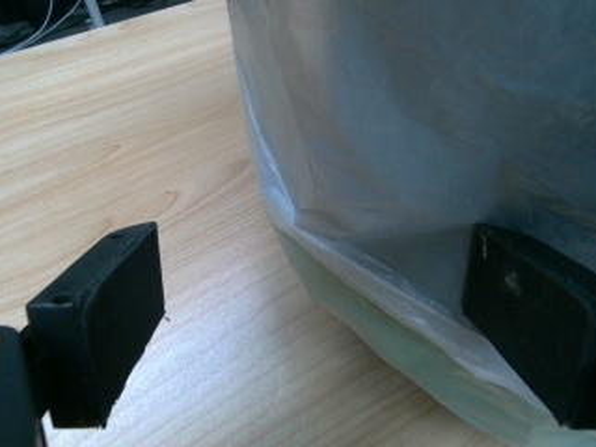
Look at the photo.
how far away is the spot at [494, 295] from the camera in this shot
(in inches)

3.5

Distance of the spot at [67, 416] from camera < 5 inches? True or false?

True.

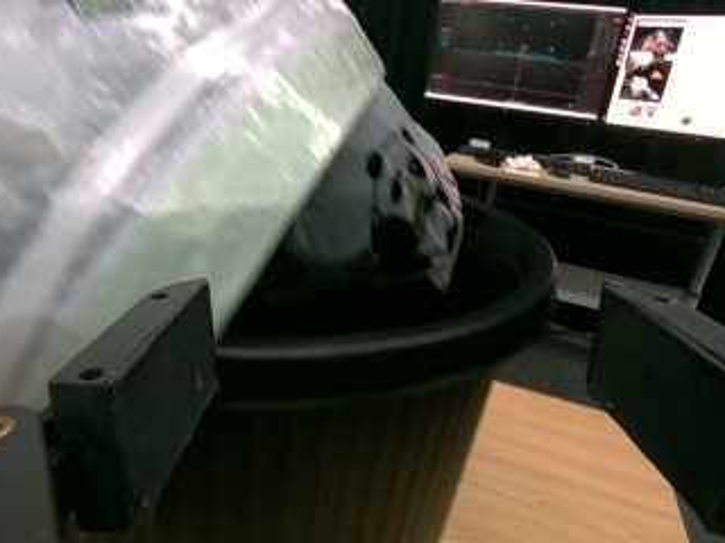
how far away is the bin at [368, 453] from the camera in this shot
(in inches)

6.4

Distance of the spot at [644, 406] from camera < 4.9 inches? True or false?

True.

